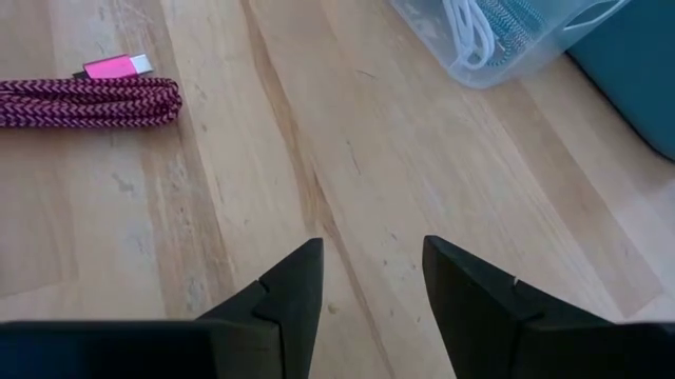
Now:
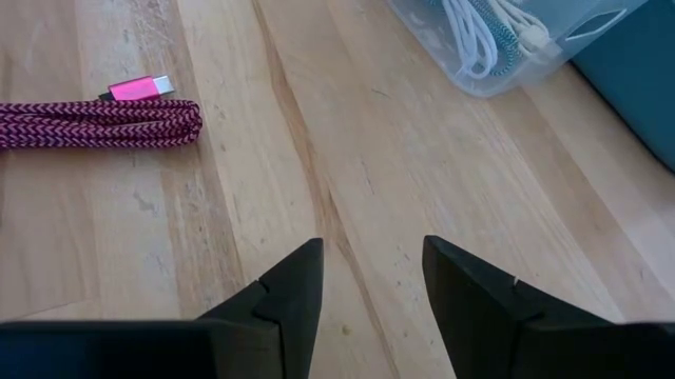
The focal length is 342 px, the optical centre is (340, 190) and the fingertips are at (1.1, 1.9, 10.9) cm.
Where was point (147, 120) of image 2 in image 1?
[124, 99]
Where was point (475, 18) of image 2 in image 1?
[472, 7]
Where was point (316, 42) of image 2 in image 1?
[301, 23]
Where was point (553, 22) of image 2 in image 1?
[550, 12]
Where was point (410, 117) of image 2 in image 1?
[398, 98]
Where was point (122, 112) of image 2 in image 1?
[97, 90]
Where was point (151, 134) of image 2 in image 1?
[128, 112]
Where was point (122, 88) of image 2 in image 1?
[98, 67]
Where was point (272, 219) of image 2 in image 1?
[256, 199]
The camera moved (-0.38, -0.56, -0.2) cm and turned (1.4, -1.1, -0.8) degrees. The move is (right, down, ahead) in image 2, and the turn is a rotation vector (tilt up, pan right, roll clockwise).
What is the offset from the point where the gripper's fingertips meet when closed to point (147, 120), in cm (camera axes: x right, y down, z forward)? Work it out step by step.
In image 1: (124, 99)
Lens distortion: small
With the camera's turn undone = (124, 99) rotated by (-1.4, 1.1, 0.8) degrees = (136, 106)
Disparity in y = 106 - 120 = -14 px
Pixels from centre = 106 - 190 = -84 px
Depth = (focal length * move down - pixels from centre * move ahead) / disparity = (342 * (-0.56) - (-84) * (-0.2)) / (-14) = (-191.52 - 16.8) / (-14) = -208.32 / (-14) = 14.9 cm
Right of the camera = (x - centre x) * depth / focal length = (147 - 340) * 14.9 / 342 = -8.4 cm
Down from the camera = (y - centre y) * depth / focal length = (120 - 190) * 14.9 / 342 = -3.0 cm
Offset = (right, down, depth) - fingertips = (-8.4, -3.0, 14.9) - (1.1, 1.9, 10.9) = (-9.5, -4.9, 4.0) cm
If I closed now, would that point be between the fingertips? no
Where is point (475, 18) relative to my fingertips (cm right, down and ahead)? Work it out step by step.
In image 1: (472, 7)
Lens distortion: small
With the camera's turn undone = (472, 7) rotated by (-1.4, 1.1, 0.8) degrees = (480, 18)
Disparity in x = 480 - 475 = 5 px, too small to triangulate
Depth by eye: about 22.0 cm
Right of the camera: about 8.8 cm
Down from the camera: about -11.2 cm
Offset = (right, down, depth) - fingertips = (8.8, -11.2, 22.0) - (1.1, 1.9, 10.9) = (7.7, -13.1, 11.1) cm
If I closed now, would that point be between the fingertips? no
